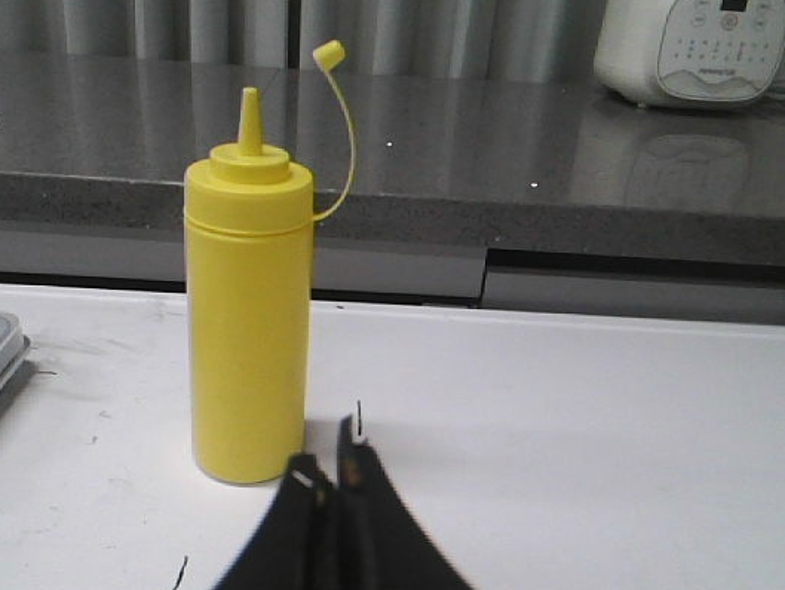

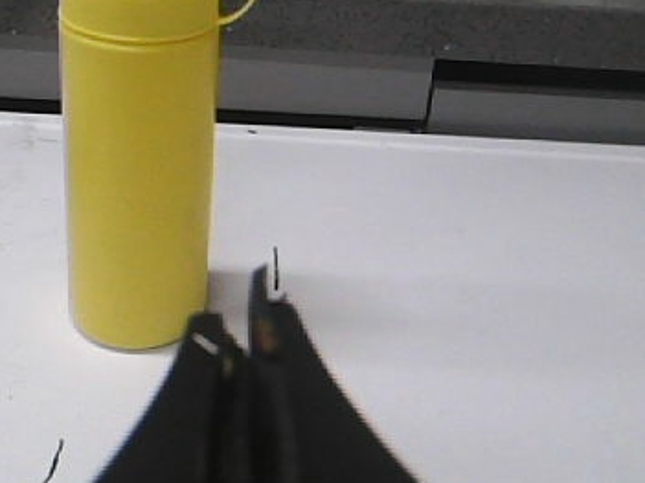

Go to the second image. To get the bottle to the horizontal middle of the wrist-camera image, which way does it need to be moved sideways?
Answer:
right
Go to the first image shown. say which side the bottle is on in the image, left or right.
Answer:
left
